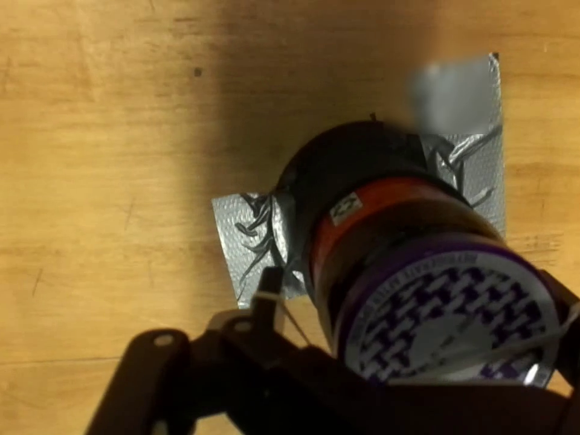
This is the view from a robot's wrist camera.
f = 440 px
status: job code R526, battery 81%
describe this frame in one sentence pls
A wrist camera looks down at a jar with a purple and white patterned lid, sitting in a black holder fixed to a wooden surface with silver tape, with dark gripper parts at the bottom of the frame.
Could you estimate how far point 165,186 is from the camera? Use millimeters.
Estimated at 243 millimeters.
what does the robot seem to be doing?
Probably gripping the lid to open or close it
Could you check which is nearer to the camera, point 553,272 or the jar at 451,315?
The jar at 451,315 sits closer.
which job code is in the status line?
R526
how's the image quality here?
Somewhat dim and soft, with some blur
